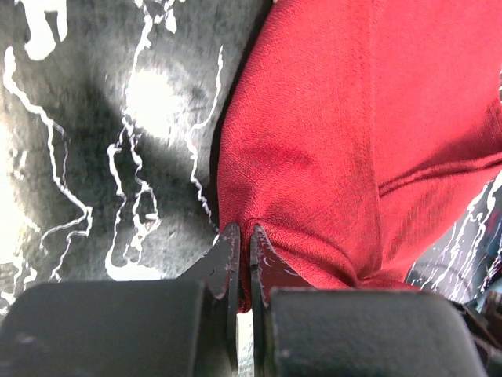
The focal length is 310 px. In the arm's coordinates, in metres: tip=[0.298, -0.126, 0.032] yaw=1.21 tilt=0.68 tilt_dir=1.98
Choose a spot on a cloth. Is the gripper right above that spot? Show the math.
Cloth: at (361, 137)
Spot straight below the gripper: (248, 231)
Error right in the image ~ 0.095 m
Error up in the image ~ 0.032 m
Image right, in the arm's axes = (cos(yaw), sin(yaw)) = (cos(1.21), sin(1.21)) = (0.353, 0.936)
Image up, in the arm's axes = (-sin(yaw), cos(yaw)) = (-0.936, 0.353)
Move = error right * image right + error up * image up = 0.095 * (0.353, 0.936) + 0.032 * (-0.936, 0.353) = (0.004, 0.100) m
New position = tip + move = (0.298, -0.126) + (0.004, 0.100) = (0.302, -0.026) m
Length of the move = sqrt(0.004**2 + 0.100**2) = 0.100 m
Lined up (within 0.02 m)? 0.100 >= 0.02, so no
